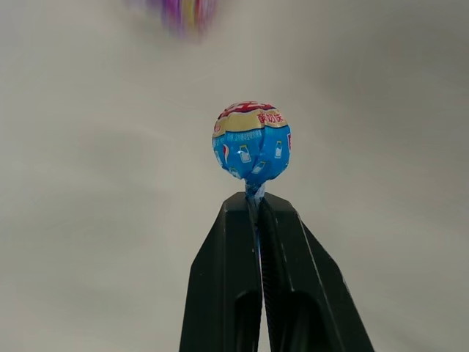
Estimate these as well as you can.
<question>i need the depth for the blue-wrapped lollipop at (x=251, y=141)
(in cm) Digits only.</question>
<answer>8.8</answer>
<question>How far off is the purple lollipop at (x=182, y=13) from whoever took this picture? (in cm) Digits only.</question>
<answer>16.2</answer>
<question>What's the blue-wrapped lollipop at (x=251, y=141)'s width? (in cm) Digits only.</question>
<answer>2.5</answer>
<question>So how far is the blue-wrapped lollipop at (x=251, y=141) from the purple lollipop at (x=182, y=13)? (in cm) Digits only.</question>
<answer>11.5</answer>
